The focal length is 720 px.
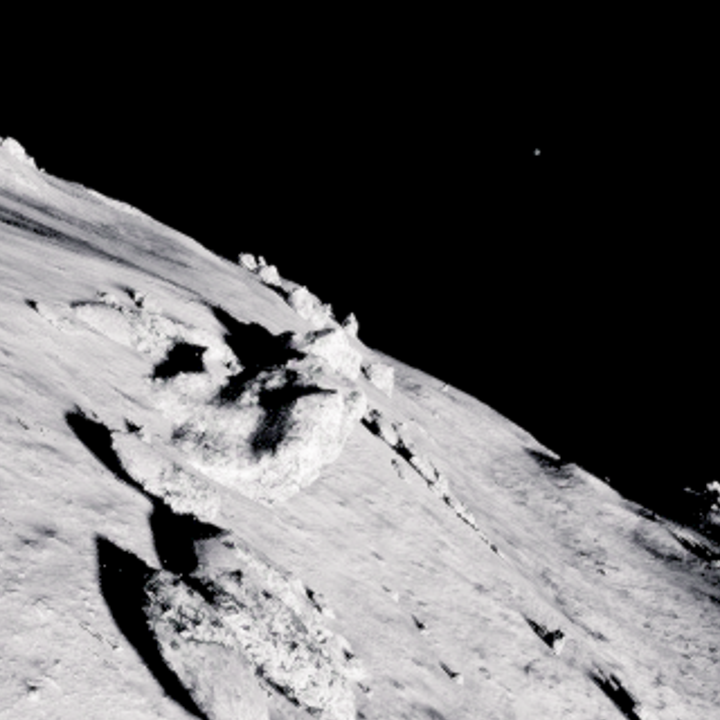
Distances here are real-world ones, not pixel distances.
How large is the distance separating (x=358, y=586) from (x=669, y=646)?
39.8 meters

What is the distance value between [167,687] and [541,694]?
1206 cm

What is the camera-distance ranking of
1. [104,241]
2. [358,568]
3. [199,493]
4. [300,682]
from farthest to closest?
1. [104,241]
2. [358,568]
3. [199,493]
4. [300,682]

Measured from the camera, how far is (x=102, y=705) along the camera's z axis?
257 inches

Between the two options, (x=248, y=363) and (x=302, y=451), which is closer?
(x=302, y=451)

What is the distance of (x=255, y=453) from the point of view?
1428 centimetres

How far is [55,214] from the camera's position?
44.6 m

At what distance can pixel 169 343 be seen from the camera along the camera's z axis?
692 inches

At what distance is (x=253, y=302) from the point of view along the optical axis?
56946 millimetres

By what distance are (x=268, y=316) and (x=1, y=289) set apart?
1639 inches

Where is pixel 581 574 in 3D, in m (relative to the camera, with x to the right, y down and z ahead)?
(15.97, 14.94, 52.26)

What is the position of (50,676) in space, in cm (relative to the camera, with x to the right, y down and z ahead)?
(-244, 248, 636)

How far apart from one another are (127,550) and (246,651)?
6.31ft

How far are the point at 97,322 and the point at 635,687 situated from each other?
2265 centimetres

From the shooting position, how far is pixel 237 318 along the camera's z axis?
2561 centimetres

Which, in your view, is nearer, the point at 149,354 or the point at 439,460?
the point at 149,354

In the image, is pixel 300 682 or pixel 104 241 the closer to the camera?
pixel 300 682

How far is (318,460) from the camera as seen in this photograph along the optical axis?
14636 mm

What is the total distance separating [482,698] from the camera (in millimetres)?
14675

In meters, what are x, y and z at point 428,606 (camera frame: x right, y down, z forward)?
(1.62, 5.36, 16.75)

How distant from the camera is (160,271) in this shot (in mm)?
43577

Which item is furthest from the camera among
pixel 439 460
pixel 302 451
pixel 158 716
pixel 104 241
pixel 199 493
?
pixel 439 460

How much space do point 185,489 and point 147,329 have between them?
692 cm
